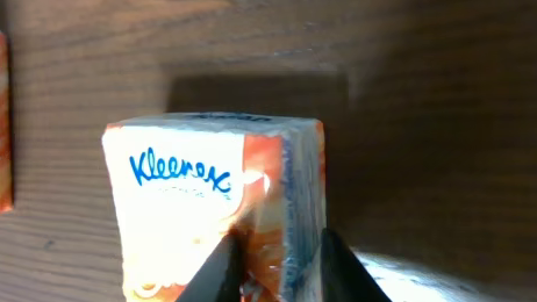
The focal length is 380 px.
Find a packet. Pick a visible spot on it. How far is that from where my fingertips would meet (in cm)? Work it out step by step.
Where the fingertips would meet: pixel (269, 264), depth: about 9.5 cm
Packet: pixel (216, 173), depth: about 8.6 cm
Ahead = object depth - fingertip depth = 8.6 - 9.5 = -0.9 cm
Right of the fingertips: about -1.2 cm
Down from the fingertips: about -2.4 cm
Total distance = sqrt(ahead^2 + right^2 + down^2) = sqrt((-0.9)^2 + (-1.2)^2 + (-2.4)^2) = 2.8 cm
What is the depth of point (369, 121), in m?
0.10
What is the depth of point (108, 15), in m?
0.12
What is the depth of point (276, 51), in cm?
10.2
